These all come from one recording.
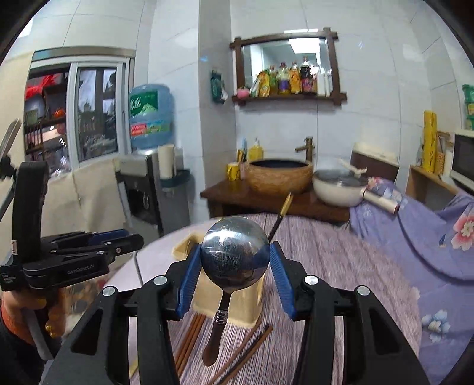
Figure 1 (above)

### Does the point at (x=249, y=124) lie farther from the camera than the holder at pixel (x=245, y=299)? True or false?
true

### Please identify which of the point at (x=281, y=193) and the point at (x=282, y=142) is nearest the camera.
the point at (x=281, y=193)

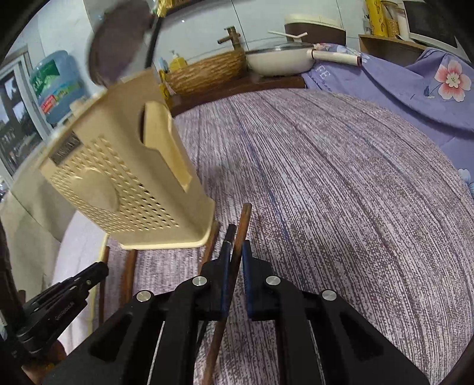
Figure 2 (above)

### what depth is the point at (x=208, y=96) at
around 601 millimetres

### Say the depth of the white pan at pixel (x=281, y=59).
around 478 millimetres

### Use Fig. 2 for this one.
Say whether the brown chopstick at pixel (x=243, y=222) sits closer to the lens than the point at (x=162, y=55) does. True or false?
true

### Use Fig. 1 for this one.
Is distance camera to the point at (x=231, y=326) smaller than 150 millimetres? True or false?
false

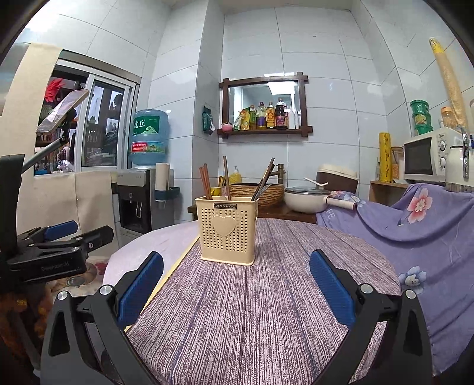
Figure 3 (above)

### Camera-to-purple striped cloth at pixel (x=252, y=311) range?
around 250 millimetres

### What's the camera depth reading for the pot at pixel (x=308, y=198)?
around 916 millimetres

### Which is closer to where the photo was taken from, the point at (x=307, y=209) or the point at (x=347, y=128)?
the point at (x=307, y=209)

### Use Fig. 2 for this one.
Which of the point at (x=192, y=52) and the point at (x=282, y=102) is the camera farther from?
the point at (x=192, y=52)

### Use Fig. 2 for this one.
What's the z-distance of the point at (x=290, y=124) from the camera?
around 280 millimetres

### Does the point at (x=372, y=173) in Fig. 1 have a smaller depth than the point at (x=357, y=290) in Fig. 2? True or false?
false

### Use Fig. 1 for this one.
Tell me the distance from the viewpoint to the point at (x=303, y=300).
around 68 millimetres

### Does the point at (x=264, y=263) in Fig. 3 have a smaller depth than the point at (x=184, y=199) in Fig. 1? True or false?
true

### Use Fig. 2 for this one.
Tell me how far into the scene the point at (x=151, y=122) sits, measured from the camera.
around 103 millimetres

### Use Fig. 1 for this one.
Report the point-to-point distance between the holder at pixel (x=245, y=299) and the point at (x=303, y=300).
around 201 millimetres

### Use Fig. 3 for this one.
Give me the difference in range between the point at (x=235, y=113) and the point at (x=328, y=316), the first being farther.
around 1243 millimetres

